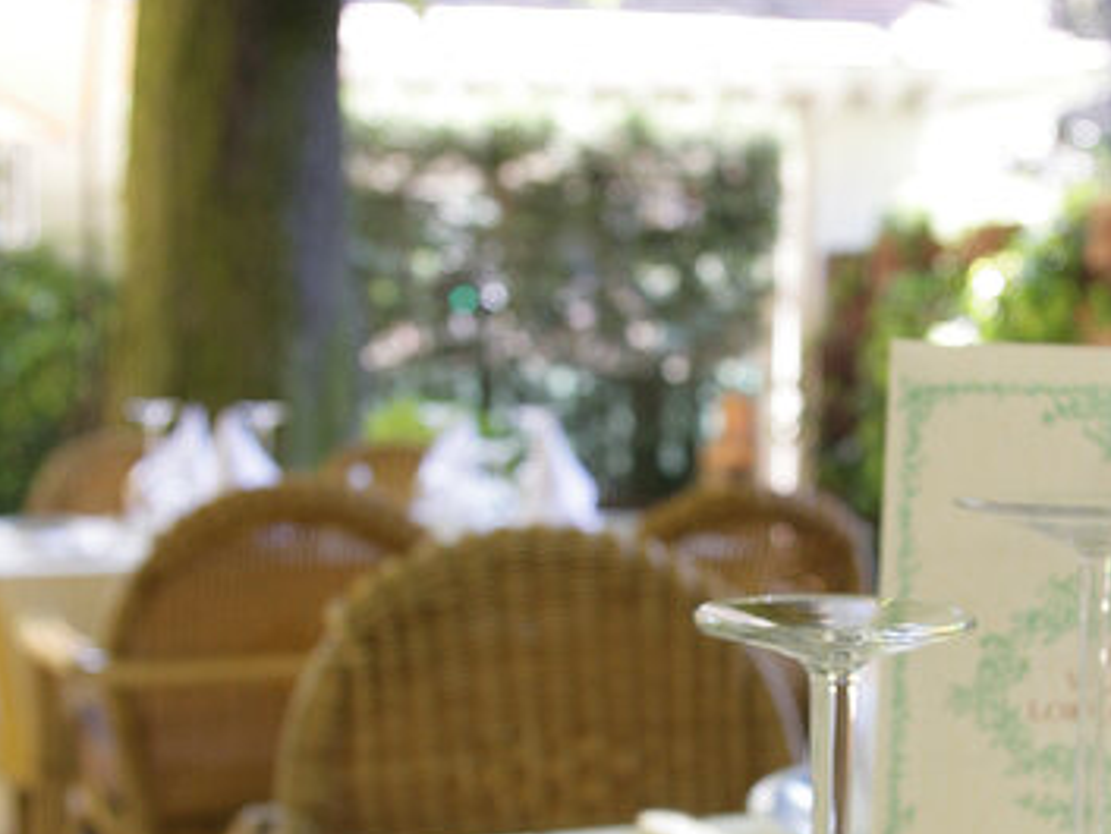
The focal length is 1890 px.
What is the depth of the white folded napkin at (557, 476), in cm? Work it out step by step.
Edge pixels: (545, 408), (557, 527)
Physical size ~ 23.3 cm
Size in the image = sqrt((557 - 545)**2 + (527 - 408)**2) = 120 px
Depth = focal length * physical size / size in the image = 1890 * 23.3 / 120 = 367.0 cm
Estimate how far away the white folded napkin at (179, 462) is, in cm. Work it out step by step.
Edge pixels: (149, 407), (149, 538)
Physical size ~ 24.9 cm
Size in the image = 538 - 407 = 131 px
Depth = focal length * physical size / size in the image = 1890 * 24.9 / 131 = 359.2 cm
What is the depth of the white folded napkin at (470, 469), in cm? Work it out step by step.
Edge pixels: (455, 413), (455, 538)
Physical size ~ 24.2 cm
Size in the image = 538 - 413 = 125 px
Depth = focal length * physical size / size in the image = 1890 * 24.2 / 125 = 365.9 cm
